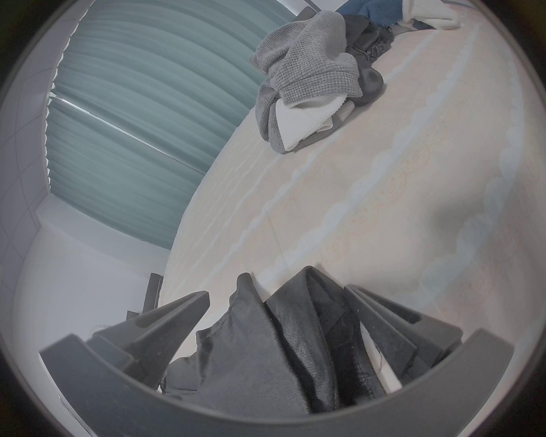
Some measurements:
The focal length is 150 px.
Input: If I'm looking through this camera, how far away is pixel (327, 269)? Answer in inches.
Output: 3.8 inches
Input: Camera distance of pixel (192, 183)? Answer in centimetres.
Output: 149.1 centimetres
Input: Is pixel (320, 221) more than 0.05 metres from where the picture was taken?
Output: Yes
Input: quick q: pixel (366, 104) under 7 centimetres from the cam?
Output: No
